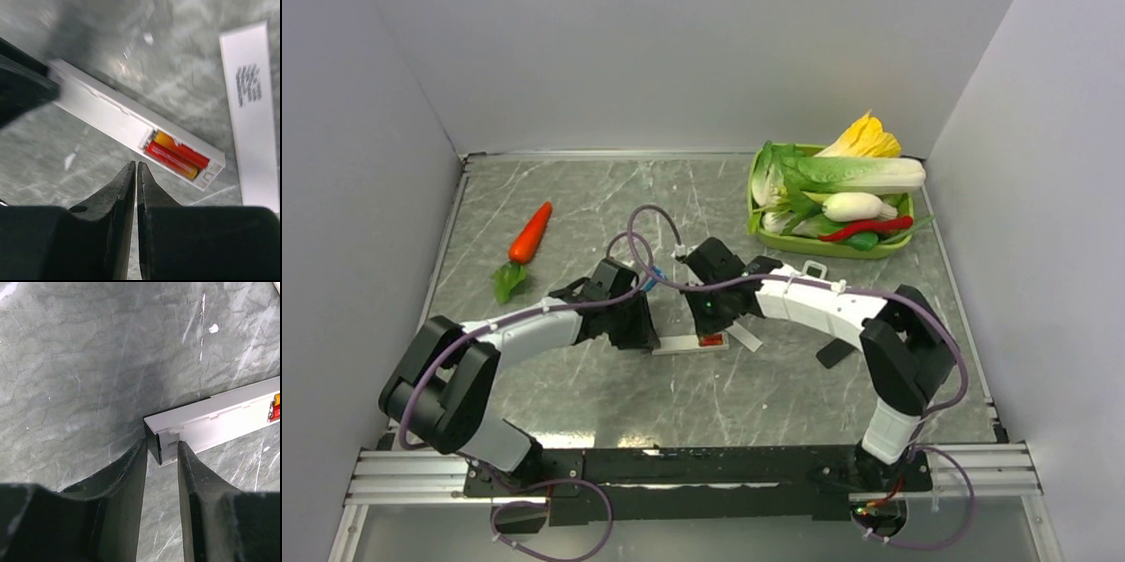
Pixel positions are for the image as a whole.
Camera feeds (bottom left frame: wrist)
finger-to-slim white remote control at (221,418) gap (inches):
1.7
